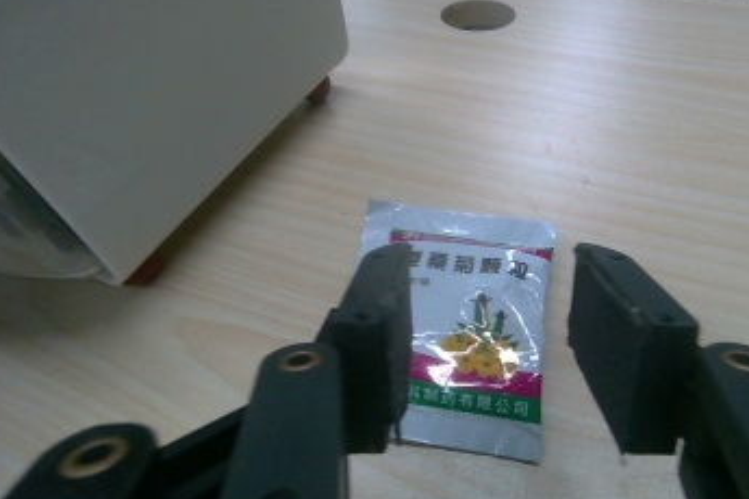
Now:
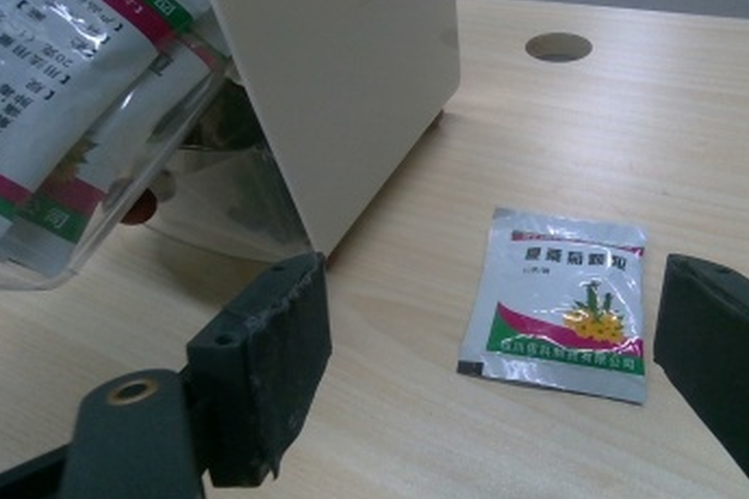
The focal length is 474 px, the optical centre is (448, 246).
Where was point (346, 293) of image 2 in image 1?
[170, 315]
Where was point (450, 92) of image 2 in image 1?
[335, 60]
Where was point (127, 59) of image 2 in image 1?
out of view
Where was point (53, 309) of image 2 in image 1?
out of view
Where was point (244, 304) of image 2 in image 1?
on the gripper
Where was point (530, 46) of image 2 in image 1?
[446, 14]
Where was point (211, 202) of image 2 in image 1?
out of view
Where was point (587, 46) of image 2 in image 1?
[510, 15]
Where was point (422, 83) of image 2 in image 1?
[283, 43]
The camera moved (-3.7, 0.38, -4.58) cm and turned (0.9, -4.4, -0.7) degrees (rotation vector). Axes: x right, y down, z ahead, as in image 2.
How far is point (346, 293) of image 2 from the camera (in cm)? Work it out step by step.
In image 1: (170, 315)
Lens distortion: small
Without the rotation = (170, 315) rotated by (-0.9, 4.4, 0.7) degrees = (216, 317)
Shift in x = 216 - 346 = -130 px
Pixels from centre = 216 - 448 = -232 px
Depth = (focal length · move right - pixels from centre · move ahead) / shift = (474 · (-3.7) - (-232) · (-4.58)) / (-130) = (-1753.8 - 1062.56) / (-130) = -2816.36 / (-130) = 21.7 cm
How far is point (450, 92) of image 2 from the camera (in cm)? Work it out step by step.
In image 1: (335, 60)
Lens distortion: small
Without the rotation = (335, 60) rotated by (-0.9, 4.4, 0.7) degrees = (376, 70)
Shift in x = 376 - 450 = -74 px
Pixels from centre = 376 - 448 = -72 px
Depth = (focal length · move right - pixels from centre · move ahead) / shift = (474 · (-3.7) - (-72) · (-4.58)) / (-74) = (-1753.8 - 329.76) / (-74) = -2083.56 / (-74) = 28.2 cm
